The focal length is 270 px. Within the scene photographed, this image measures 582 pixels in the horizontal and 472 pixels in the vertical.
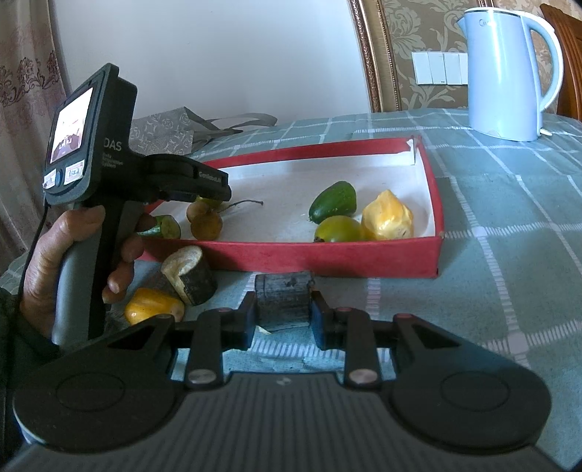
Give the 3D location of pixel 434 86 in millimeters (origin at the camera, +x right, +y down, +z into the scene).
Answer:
(381, -388, 572)

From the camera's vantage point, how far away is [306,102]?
767mm

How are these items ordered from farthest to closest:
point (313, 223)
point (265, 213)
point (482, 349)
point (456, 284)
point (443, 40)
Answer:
point (443, 40)
point (265, 213)
point (313, 223)
point (456, 284)
point (482, 349)

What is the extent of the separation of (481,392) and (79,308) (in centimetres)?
20.3

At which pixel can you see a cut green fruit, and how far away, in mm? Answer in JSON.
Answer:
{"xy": [164, 227], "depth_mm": 258}

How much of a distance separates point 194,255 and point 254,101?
0.747 meters

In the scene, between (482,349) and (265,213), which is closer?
(482,349)

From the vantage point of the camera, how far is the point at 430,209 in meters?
0.207

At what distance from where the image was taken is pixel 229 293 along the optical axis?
0.660 ft

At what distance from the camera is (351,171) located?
0.317m

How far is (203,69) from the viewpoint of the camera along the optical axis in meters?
0.756

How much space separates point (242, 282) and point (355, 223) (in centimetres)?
9.5

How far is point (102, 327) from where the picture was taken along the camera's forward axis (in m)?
0.156

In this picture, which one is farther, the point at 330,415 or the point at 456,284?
the point at 456,284

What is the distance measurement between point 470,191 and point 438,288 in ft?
0.472

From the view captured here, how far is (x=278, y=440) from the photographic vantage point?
39 millimetres

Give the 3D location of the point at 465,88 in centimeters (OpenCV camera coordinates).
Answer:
(46.9, -38.8, 54.8)

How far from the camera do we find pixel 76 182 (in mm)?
122

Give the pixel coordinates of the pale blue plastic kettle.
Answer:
[507, 74]
